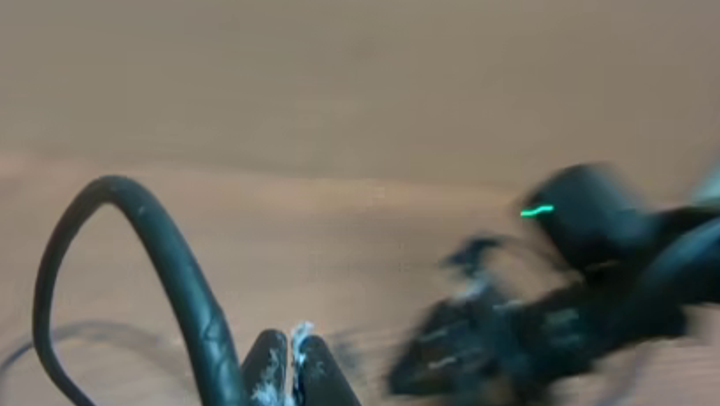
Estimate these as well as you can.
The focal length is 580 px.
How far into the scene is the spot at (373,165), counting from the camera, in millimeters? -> 777 millimeters
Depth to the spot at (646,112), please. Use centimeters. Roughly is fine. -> 85 centimeters
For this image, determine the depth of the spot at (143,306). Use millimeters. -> 512 millimeters
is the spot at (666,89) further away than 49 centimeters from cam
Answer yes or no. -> Yes
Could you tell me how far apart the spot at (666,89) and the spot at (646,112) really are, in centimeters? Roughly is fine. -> 4 centimeters
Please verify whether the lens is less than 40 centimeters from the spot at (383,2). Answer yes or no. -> No
